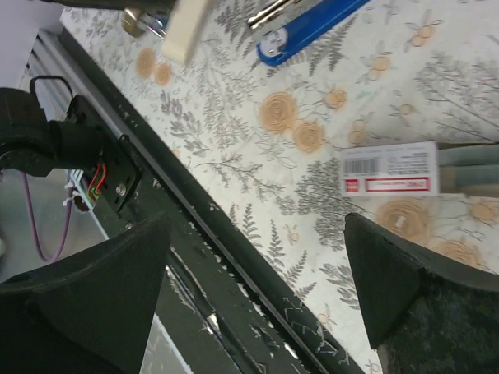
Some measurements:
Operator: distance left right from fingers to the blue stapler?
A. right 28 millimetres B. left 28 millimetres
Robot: A
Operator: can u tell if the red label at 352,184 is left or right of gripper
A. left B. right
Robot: B
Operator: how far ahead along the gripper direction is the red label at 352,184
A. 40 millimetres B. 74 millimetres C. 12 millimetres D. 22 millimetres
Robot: B
